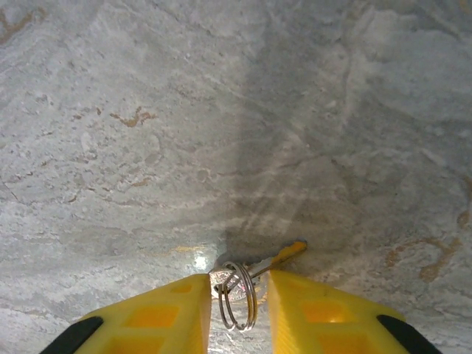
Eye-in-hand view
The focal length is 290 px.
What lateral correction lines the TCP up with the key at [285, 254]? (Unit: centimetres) 1.3 centimetres to the right.
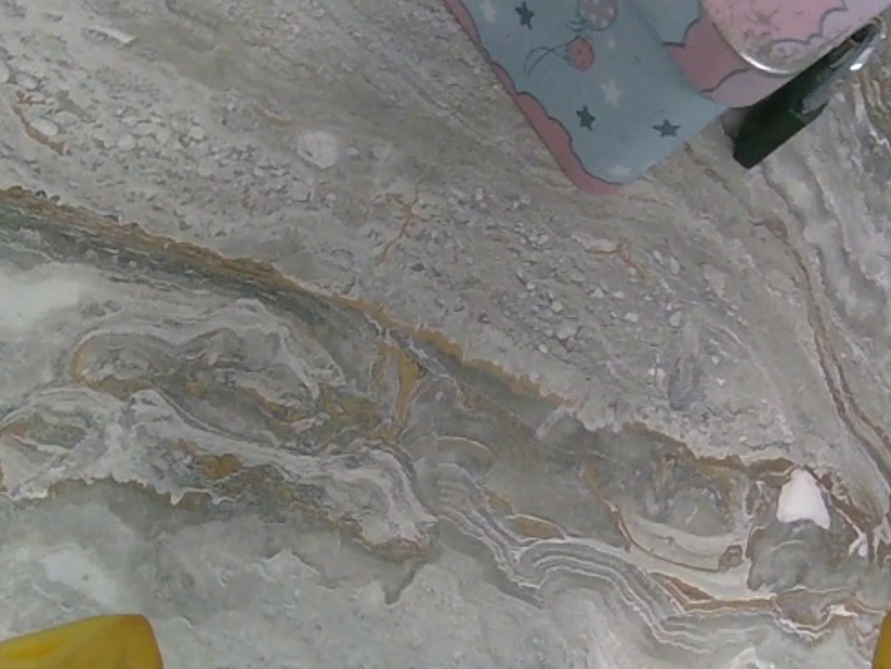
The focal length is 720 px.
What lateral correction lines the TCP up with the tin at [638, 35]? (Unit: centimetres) 2.8 centimetres to the right.
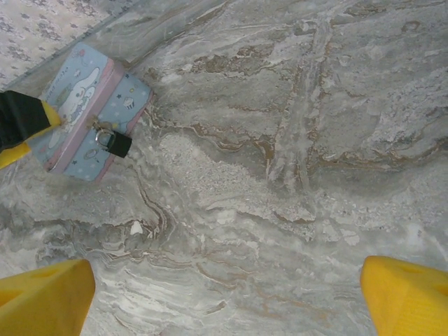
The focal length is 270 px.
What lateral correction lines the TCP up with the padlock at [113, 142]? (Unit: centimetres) 15.8 centimetres to the left.
